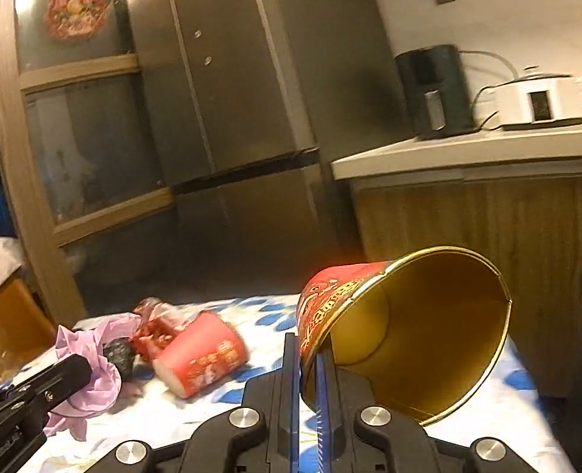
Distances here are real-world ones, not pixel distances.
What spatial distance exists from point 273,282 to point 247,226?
19.3cm

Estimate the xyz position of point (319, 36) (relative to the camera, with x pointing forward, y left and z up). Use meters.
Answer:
(0.966, -0.077, 0.585)

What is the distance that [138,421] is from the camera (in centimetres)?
31.8

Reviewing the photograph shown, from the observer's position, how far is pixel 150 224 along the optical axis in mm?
1416

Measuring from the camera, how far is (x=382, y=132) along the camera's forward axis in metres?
1.186

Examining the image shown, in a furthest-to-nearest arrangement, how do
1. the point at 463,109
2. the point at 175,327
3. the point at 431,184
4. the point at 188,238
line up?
1. the point at 188,238
2. the point at 463,109
3. the point at 431,184
4. the point at 175,327

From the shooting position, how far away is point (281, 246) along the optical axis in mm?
1072

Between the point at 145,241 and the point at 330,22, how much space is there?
1052mm

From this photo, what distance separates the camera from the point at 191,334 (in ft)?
1.192

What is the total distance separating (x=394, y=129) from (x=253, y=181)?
554 mm

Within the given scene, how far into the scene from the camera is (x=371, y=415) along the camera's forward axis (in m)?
0.079

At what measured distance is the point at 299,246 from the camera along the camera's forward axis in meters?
1.027

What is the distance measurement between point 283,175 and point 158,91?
0.666 metres

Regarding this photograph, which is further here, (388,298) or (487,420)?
(487,420)

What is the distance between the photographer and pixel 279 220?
103.5 cm

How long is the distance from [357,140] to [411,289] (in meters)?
0.978

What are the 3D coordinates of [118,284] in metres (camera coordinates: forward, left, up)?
(1.316, 0.672, -0.179)

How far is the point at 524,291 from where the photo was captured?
74.5 centimetres

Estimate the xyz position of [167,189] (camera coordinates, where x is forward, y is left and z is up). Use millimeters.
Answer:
(1455, 509, 196)

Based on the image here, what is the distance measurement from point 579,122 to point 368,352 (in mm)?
1018

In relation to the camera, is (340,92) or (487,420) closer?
(487,420)

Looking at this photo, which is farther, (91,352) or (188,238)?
(188,238)

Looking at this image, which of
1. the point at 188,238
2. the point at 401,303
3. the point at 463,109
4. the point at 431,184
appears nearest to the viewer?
the point at 401,303
